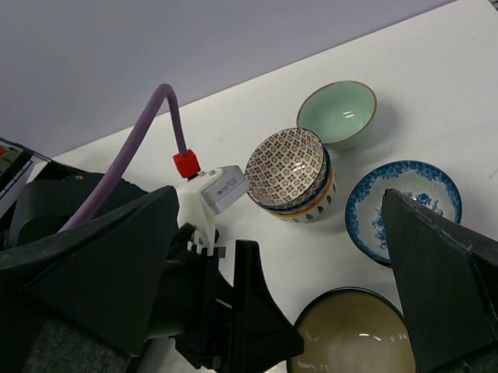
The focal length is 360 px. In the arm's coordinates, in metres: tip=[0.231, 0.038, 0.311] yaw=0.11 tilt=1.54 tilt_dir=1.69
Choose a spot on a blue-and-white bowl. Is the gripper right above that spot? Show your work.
Blue-and-white bowl: pixel (423, 181)
Spot straight below the gripper: (407, 338)
Gap right in the image ≈ 0.055 m
Gap up in the image ≈ 0.145 m
Image right, in the arm's axes = (cos(yaw), sin(yaw)) = (cos(0.11), sin(0.11)) = (0.994, 0.110)
Image up, in the arm's axes = (-sin(yaw), cos(yaw)) = (-0.110, 0.994)
Move = gap right × image right + gap up × image up = 0.055 × (0.994, 0.110) + 0.145 × (-0.110, 0.994) = (0.039, 0.150) m
Target = tip + move = (0.231, 0.038) + (0.039, 0.150) = (0.270, 0.188) m
Distance to move = √(0.039² + 0.150²) = 0.155 m
Lined up (within 0.02 m)? 0.155 ≥ 0.02, so no
